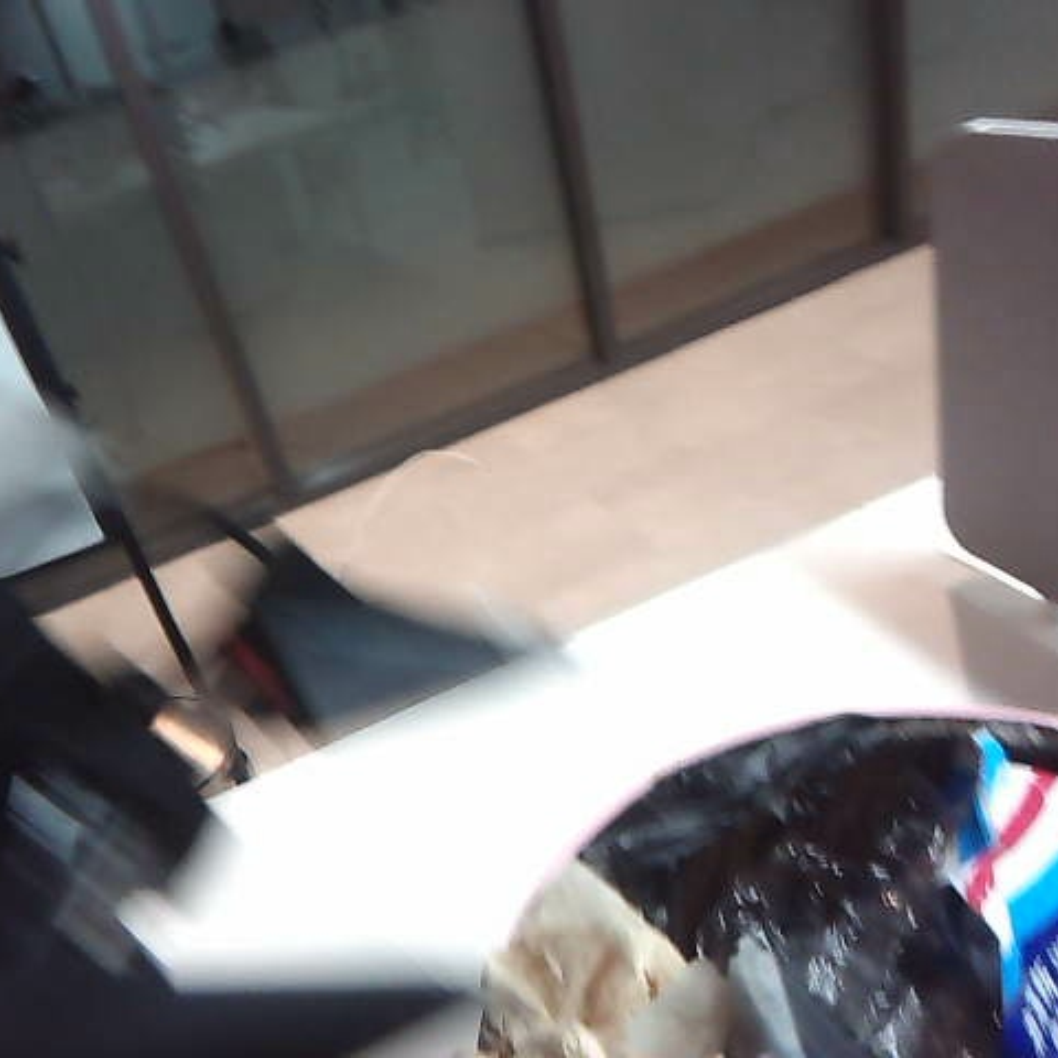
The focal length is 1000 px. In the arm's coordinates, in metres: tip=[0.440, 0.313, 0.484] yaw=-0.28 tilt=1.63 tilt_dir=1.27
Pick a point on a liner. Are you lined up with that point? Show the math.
Liner: at (801, 847)
Spot straight below the gripper: below the image
Offset right in the image ≈ 0.080 m
Offset up in the image ≈ 0.176 m
Image right, in the arm's axes = (cos(yaw), sin(yaw)) = (cos(-0.28), sin(-0.28)) = (0.961, -0.276)
Image up, in the arm's axes = (-sin(yaw), cos(yaw)) = (0.276, 0.961)
Move = offset right * image right + offset up * image up = 0.080 * (0.961, -0.276) + 0.176 * (0.276, 0.961) = (0.125, 0.147) m
Target = tip + move = (0.440, 0.313) + (0.125, 0.147) = (0.565, 0.460) m
Length of the move = sqrt(0.125^2 + 0.147^2) = 0.193 m
Lined up (within 0.02 m)? 0.193 >= 0.02, so no
